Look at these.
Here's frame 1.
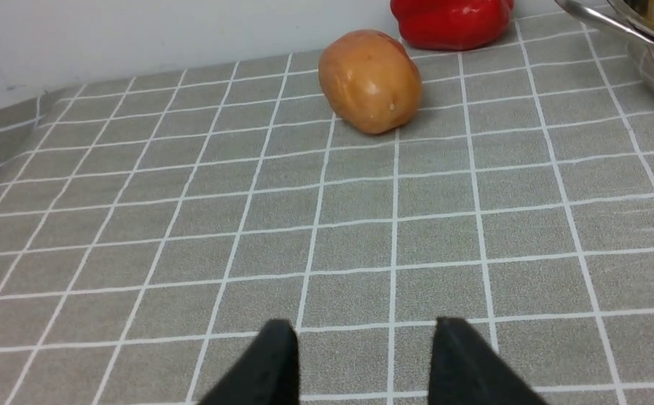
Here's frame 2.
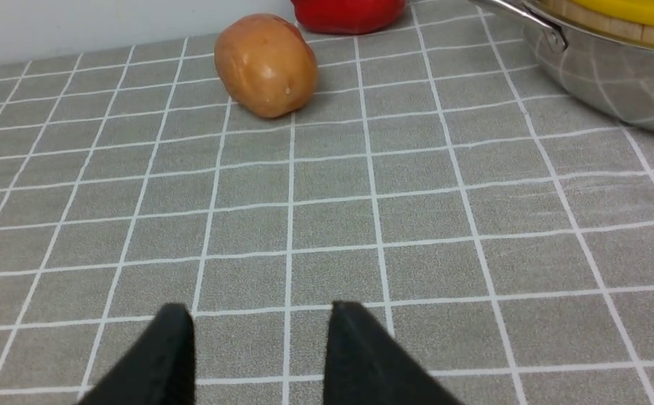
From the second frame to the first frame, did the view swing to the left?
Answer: Yes
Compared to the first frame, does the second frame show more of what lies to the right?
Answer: Yes
